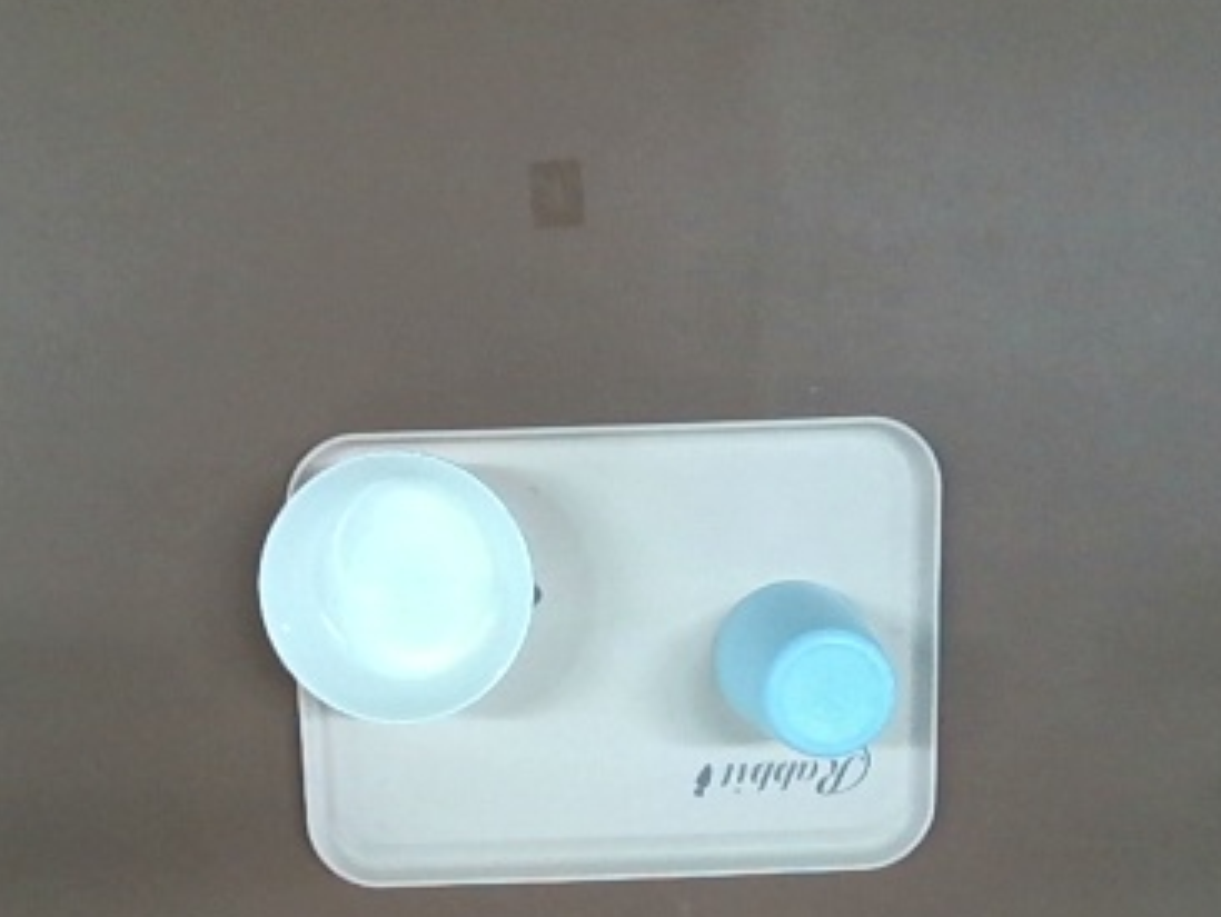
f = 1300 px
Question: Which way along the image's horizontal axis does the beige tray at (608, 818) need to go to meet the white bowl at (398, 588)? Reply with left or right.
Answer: left

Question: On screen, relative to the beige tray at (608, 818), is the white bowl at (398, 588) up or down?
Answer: up

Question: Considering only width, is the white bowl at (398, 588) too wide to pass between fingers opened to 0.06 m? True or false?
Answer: True

